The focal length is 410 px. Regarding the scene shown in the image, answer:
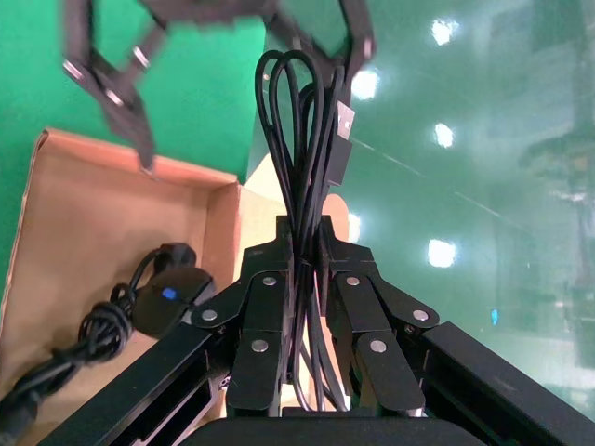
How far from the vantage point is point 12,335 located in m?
0.29

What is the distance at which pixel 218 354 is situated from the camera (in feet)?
0.32

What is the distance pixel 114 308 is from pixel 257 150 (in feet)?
0.75

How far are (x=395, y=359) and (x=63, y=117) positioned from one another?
1.149 feet

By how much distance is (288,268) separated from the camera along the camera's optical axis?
0.393ft

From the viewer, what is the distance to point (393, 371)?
8.1cm

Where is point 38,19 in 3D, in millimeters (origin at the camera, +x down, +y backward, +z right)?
(-169, -327, -216)

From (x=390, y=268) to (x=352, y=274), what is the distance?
0.50m

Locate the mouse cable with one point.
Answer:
[304,167]

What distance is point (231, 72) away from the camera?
45.0 cm

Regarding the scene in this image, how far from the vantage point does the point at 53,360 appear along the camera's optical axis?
299mm

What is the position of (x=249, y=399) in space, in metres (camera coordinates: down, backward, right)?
(0.032, -0.073, -0.009)

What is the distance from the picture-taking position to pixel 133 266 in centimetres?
35.0

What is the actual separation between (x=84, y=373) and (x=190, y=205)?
171 millimetres

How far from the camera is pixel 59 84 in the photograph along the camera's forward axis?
33.4 cm

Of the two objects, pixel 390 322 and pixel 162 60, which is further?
pixel 162 60

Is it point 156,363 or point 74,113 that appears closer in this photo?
point 156,363
